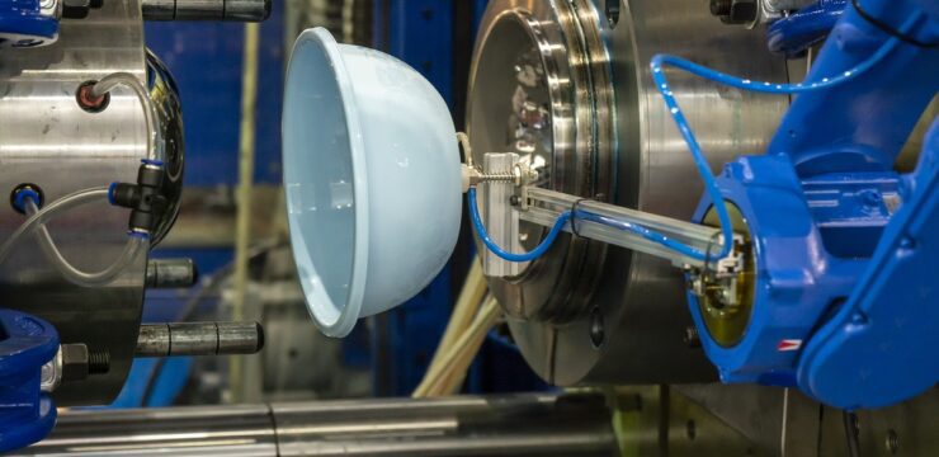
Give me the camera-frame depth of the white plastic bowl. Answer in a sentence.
Relative to the camera, the white plastic bowl sits at a depth of 4.8 ft.
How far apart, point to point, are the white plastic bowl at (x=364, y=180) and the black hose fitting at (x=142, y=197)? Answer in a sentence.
The actual distance between the white plastic bowl at (x=364, y=180) and the black hose fitting at (x=142, y=197) is close to 0.6 ft.
